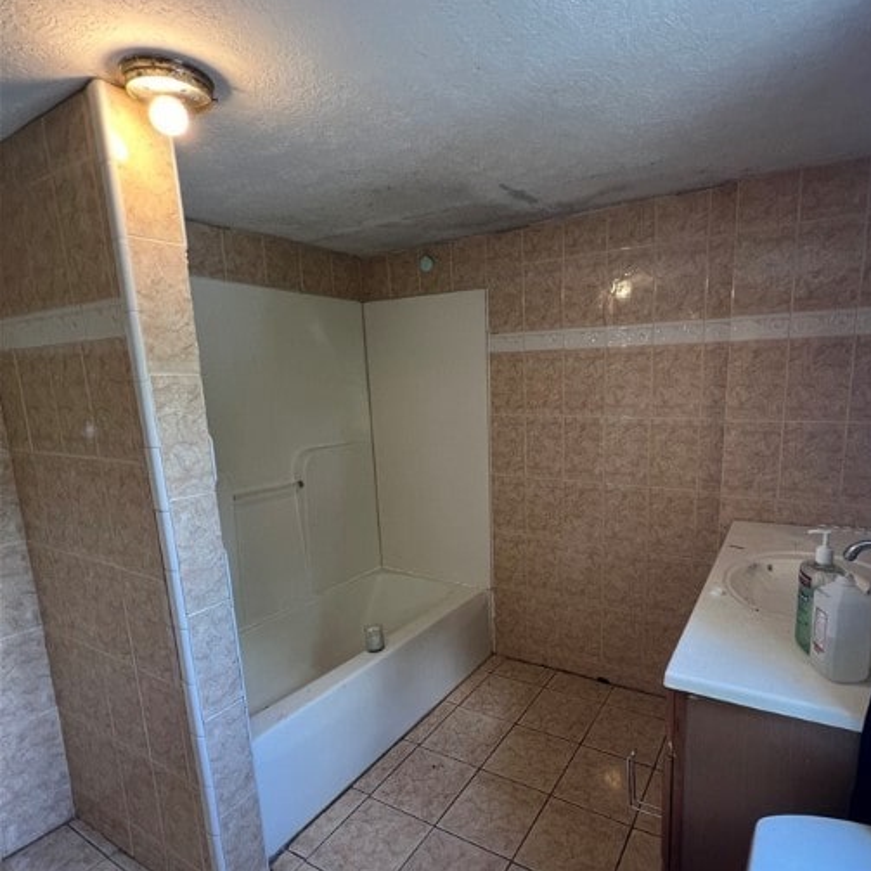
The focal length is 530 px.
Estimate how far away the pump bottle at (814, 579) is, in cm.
110.9
